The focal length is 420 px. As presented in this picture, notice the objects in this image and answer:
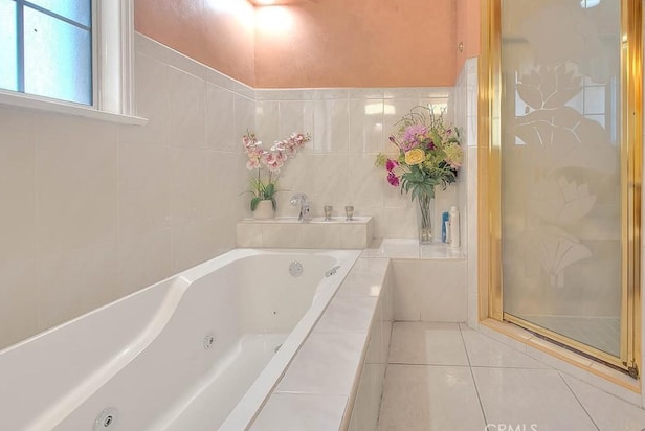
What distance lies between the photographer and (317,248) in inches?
104

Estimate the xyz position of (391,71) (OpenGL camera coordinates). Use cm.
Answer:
(49, 102, -298)

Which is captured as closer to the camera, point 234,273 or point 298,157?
point 234,273

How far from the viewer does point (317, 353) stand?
1.05 meters

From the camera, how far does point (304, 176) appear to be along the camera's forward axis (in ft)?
10.0

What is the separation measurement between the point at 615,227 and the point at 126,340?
1.87 metres

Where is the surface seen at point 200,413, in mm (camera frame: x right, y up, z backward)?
(-435, -708, -1498)

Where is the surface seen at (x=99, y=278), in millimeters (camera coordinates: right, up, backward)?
(-816, -232, -1539)

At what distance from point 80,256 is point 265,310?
104 centimetres

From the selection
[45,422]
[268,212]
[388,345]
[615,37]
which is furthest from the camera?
[268,212]

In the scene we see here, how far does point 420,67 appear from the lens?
2.95 m

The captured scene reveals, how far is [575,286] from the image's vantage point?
1.88 metres

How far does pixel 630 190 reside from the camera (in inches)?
61.7

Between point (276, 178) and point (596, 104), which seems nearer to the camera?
point (596, 104)

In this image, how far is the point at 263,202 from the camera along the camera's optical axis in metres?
2.88

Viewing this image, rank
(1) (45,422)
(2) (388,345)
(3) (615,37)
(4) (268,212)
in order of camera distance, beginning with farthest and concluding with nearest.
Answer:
1. (4) (268,212)
2. (2) (388,345)
3. (3) (615,37)
4. (1) (45,422)

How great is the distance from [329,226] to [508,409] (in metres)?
1.45

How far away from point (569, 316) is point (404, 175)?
1.27 meters

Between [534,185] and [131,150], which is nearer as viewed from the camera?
[131,150]

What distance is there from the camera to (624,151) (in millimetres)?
1603

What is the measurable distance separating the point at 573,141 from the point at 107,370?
6.59ft

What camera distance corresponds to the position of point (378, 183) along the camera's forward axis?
301cm

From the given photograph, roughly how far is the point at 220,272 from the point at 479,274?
4.49ft
